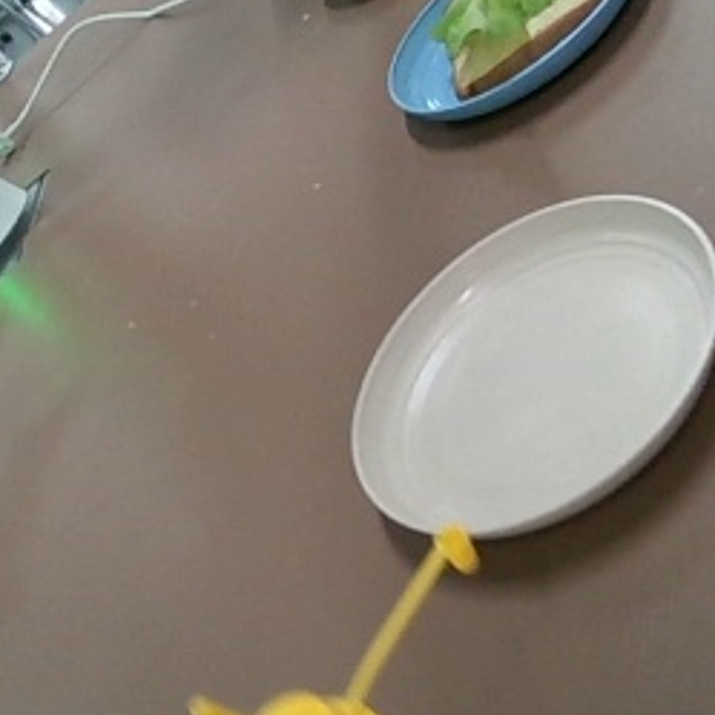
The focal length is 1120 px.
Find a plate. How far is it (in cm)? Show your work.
Position in the image: (552, 360)
Edges: (391, 518), (690, 219)
Apparent size = sqrt((690 - 391)**2 + (518 - 219)**2) = 423 px
Real size ~ 19.7 cm
Distance from the camera = focal length * real size / apparent size = 1120 * 19.7 / 423 = 52.2 cm
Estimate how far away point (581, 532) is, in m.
0.474
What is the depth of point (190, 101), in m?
1.151
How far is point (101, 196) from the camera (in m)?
1.152
